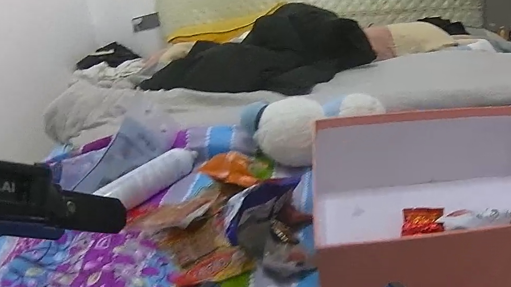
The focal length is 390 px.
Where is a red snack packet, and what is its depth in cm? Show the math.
Location: (422, 222)
Opposite edges: (402, 221), (439, 221)
Apparent size = 439 − 402 = 37 px
Actual size ≈ 4.6 cm
Distance = focal length × actual size ÷ apparent size = 390 × 4.6 ÷ 37 = 48.5 cm
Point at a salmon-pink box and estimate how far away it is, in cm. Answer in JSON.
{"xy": [479, 255], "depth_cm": 27.2}
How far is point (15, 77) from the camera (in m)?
1.276
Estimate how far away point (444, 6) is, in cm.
184.4
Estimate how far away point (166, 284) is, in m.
0.429
